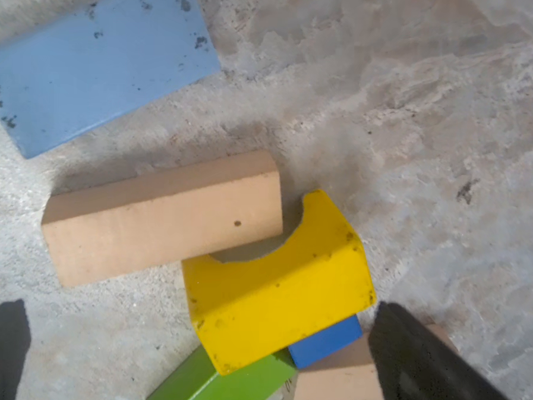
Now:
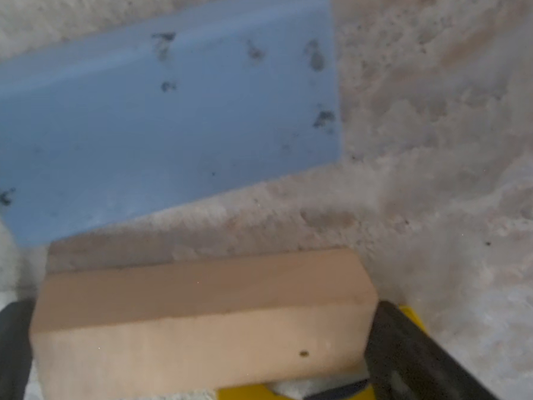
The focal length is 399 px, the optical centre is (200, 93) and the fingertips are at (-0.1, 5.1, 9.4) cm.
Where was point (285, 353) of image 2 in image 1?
[223, 224]
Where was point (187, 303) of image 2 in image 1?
[146, 194]
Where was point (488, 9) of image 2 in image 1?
out of view
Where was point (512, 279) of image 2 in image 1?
[399, 160]
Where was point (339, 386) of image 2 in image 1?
[270, 247]
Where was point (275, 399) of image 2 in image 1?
[223, 265]
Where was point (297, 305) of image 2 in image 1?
[222, 182]
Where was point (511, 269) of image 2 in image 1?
[395, 152]
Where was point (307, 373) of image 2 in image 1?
[243, 242]
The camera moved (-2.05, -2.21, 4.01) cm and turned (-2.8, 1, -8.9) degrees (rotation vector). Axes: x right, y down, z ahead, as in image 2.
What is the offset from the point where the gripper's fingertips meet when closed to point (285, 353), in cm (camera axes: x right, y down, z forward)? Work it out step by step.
Match in image 1: (223, 224)
Lens distortion: small
Without the rotation = (223, 224) rotated by (2.8, -1, 8.9) degrees = (197, 204)
Parallax in y = 204 - 353 = -149 px
Pixels from centre = 204 - 93 = 111 px
Depth = (focal length * move down - pixels from centre * move ahead) / parallax = (399 * (-2.21) - 111 * 4.01) / (-149) = (-881.79 - 445.11) / (-149) = -1326.9 / (-149) = 8.9 cm
Right of the camera ≈ 1.9 cm
Down from the camera ≈ 5.4 cm
Offset = (right, down, depth) - fingertips = (1.9, 5.4, 8.9) - (-0.1, 5.1, 9.4) = (2.0, 0.3, -0.5) cm
Between the fingers? yes
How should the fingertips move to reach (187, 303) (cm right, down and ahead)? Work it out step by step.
Match in image 1: (146, 194)
Lens distortion: small
Without the rotation = (146, 194) rotated by (2.8, -1, 8.9) degrees = (126, 164)
Parallax in y = 164 - 303 = -139 px
Pixels from centre = 164 - 93 = 71 px
Depth = (focal length * move down - pixels from centre * move ahead) / parallax = (399 * (-2.21) - 71 * 4.01) / (-139) = (-881.79 - 284.71) / (-139) = -1166.5 / (-139) = 8.4 cm
Right of the camera ≈ -0.3 cm
Down from the camera ≈ 4.1 cm
Offset = (right, down, depth) - fingertips = (-0.3, 4.1, 8.4) - (-0.1, 5.1, 9.4) = (-0.2, -1.0, -1.0) cm
Between the fingers? maybe
